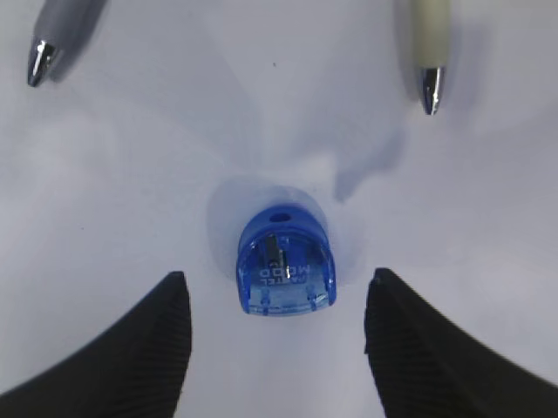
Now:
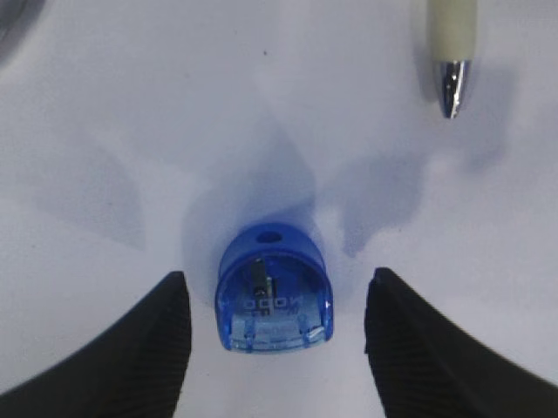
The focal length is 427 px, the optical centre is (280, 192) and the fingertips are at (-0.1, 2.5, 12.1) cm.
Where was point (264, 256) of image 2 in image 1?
[276, 233]
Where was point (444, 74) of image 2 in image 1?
[424, 78]
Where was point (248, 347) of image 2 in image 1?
[264, 311]
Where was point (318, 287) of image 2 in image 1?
[323, 260]
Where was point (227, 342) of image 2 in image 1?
[247, 306]
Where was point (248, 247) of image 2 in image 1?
[262, 226]
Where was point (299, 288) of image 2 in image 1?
[306, 260]
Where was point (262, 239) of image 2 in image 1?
[274, 219]
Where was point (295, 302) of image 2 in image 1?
[303, 270]
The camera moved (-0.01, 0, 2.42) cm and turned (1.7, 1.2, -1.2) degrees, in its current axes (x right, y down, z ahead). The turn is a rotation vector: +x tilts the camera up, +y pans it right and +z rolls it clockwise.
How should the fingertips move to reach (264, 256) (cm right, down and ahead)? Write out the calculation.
Match in image 1: (276, 233)
Lens distortion: small
Without the rotation = (276, 233) rotated by (-1.7, -1.2, 1.2) degrees = (266, 246)
Parallax in y = 246 - 256 = -10 px
Pixels from centre = 246 - 192 = 54 px
Depth = (focal length · move down - pixels from centre · move ahead) / parallax = (427 · 0 - 54 · 2.42) / (-10) = (0 - 130.68) / (-10) = -130.68 / (-10) = 13.1 cm
Right of the camera = (x - centre x) · depth / focal length = (264 - 280) · 13.1 / 427 = -0.5 cm
Down from the camera = (y - centre y) · depth / focal length = (256 - 192) · 13.1 / 427 = 2.0 cm
Offset = (right, down, depth) - fingertips = (-0.5, 2.0, 13.1) - (-0.1, 2.5, 12.1) = (-0.4, -0.5, 1.0) cm
Between the fingers? maybe
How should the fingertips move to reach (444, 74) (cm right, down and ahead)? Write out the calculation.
Match in image 1: (424, 78)
Lens distortion: small
Without the rotation = (424, 78) rotated by (-1.7, -1.2, 1.2) degrees = (415, 95)
Parallax in x = 415 - 444 = -29 px
Pixels from centre = 415 - 280 = 135 px
Depth = (focal length · move right - pixels from centre · move ahead) / parallax = (427 · (-0.01) - 135 · 2.42) / (-29) = (-4.27 - 326.7) / (-29) = -330.97 / (-29) = 11.4 cm
Right of the camera = (x - centre x) · depth / focal length = (444 - 280) · 11.4 / 427 = 4.4 cm
Down from the camera = (y - centre y) · depth / focal length = (74 - 192) · 11.4 / 427 = -3.2 cm
Offset = (right, down, depth) - fingertips = (4.4, -3.2, 11.4) - (-0.1, 2.5, 12.1) = (4.5, -5.7, -0.7) cm
Between the fingers? no
